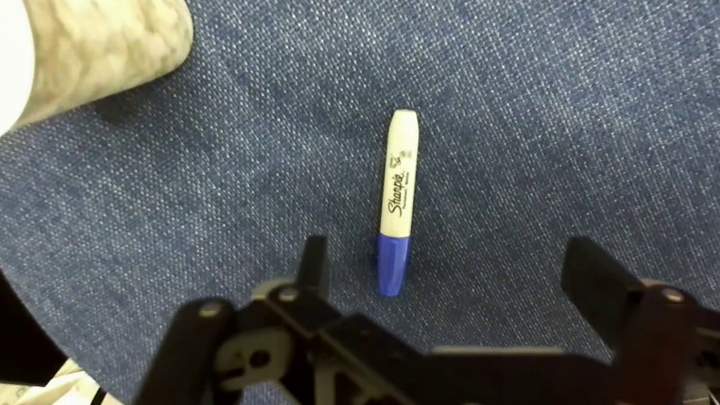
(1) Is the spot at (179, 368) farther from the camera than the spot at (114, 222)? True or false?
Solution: False.
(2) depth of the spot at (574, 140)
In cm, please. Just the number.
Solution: 28.1
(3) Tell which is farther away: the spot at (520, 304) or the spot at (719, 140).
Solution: spot at (520, 304)
